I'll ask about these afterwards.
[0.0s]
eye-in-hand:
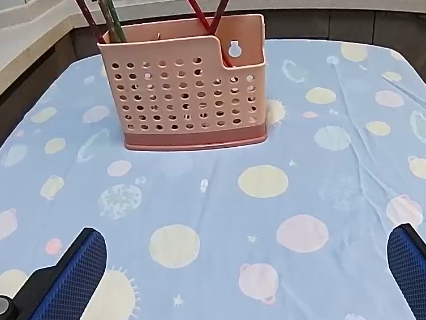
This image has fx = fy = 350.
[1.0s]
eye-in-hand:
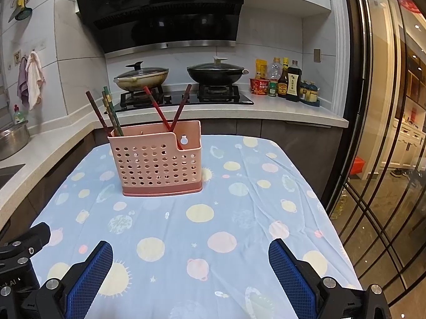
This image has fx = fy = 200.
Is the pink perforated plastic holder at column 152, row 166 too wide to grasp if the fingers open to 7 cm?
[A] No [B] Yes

B

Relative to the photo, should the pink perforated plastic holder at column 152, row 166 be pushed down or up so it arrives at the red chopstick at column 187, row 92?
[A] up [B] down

A

